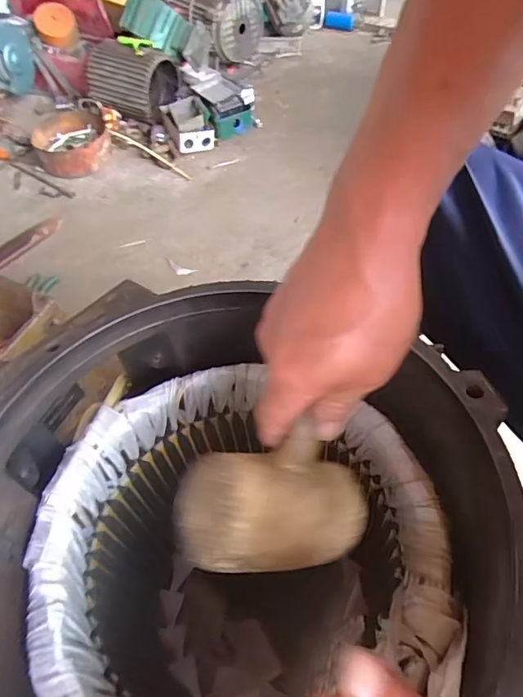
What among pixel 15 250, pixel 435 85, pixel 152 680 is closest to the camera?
pixel 435 85

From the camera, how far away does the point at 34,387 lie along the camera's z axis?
34.4 centimetres

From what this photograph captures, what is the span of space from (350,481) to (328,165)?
112.7 centimetres

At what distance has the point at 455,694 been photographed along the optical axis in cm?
21.7

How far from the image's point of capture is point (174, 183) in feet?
4.074

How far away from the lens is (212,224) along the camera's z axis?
3.719 ft

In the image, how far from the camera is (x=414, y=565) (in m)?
0.320

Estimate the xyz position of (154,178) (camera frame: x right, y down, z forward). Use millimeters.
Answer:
(-288, -460, 1248)

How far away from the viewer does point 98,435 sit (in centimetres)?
39.0

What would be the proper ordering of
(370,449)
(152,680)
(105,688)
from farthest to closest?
(152,680) → (370,449) → (105,688)

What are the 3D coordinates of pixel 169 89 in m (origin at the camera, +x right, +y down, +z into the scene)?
(-0.277, -0.781, 1.390)

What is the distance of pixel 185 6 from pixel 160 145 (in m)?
0.604

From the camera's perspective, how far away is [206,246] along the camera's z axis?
1093 millimetres

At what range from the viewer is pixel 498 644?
23.4 centimetres

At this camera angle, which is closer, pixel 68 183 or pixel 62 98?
pixel 68 183

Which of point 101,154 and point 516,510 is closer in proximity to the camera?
point 516,510

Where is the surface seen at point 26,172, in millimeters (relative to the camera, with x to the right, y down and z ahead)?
(-652, -489, 1283)

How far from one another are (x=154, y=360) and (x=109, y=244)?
76.0 cm

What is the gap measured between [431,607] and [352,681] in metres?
0.168

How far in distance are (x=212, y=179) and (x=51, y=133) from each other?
0.491 m

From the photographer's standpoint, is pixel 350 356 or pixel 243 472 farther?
pixel 243 472

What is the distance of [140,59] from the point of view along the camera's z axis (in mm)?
1257

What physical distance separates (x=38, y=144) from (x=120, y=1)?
56.7 cm
